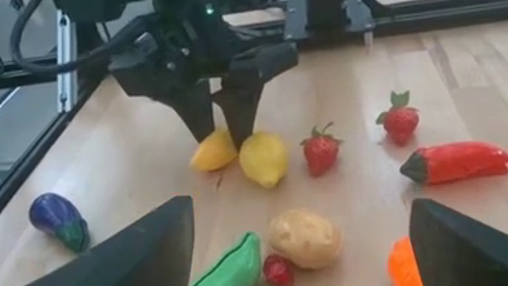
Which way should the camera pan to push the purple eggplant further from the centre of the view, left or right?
Right.
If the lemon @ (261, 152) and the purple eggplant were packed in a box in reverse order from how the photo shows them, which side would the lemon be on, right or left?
Left.
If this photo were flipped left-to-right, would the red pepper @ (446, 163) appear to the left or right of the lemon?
Left.
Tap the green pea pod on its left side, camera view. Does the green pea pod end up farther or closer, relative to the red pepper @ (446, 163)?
Closer.
